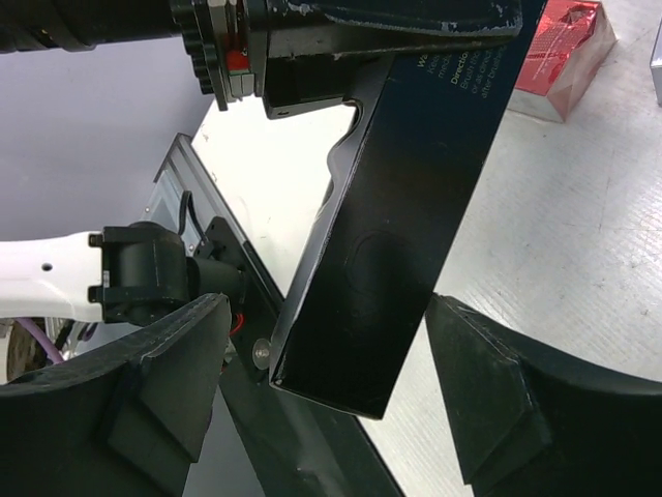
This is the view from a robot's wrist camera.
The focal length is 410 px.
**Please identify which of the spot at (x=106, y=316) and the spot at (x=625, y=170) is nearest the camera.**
The spot at (x=625, y=170)

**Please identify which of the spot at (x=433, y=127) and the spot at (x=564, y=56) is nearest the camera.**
The spot at (x=433, y=127)

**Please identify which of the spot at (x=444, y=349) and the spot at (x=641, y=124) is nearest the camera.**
The spot at (x=444, y=349)

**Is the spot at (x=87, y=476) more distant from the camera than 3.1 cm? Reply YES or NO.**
YES

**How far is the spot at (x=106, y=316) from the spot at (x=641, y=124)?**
Approx. 38.5 cm

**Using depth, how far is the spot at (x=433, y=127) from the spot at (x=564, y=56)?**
Approx. 14.7 cm

